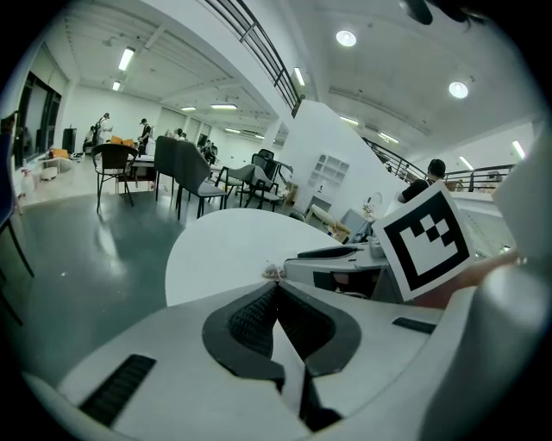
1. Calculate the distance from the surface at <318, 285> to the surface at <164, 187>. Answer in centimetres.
268.8 cm
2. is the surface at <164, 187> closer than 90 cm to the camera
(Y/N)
N
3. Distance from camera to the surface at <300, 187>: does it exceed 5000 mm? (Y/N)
N
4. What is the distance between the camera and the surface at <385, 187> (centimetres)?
330.0 cm
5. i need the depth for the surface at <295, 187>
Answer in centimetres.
413.6 cm
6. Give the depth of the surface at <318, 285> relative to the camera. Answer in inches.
5.3 in
